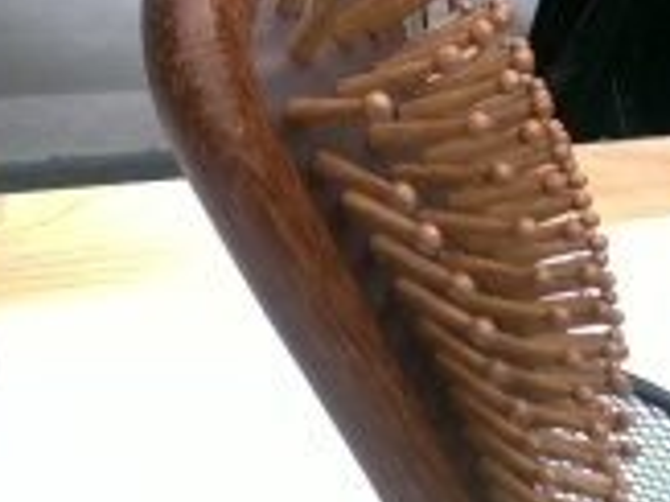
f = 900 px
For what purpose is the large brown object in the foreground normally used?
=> It is normally used for brushing and detangling hair.
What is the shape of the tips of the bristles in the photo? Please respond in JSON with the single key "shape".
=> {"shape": "round"}
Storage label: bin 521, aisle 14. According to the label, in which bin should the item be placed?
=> Bin 521.
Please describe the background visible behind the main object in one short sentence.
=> The background shows a bright white area with a strip of light-coloured wood and darker areas beyond it.
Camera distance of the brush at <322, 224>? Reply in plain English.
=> Its depth is about 101mm.
